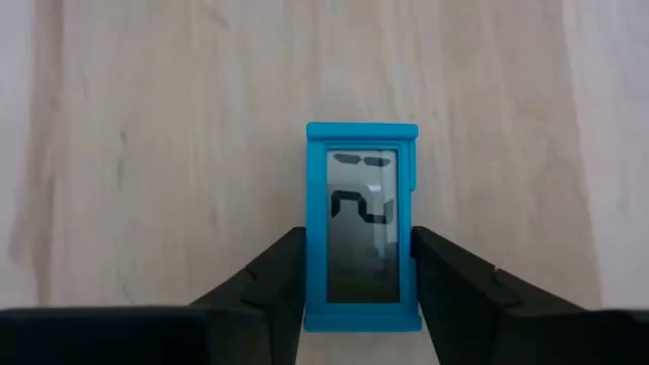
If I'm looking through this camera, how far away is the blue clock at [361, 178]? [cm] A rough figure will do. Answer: 10 cm
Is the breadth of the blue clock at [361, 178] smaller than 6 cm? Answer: Yes
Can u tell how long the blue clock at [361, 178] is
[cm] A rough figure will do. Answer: 6 cm
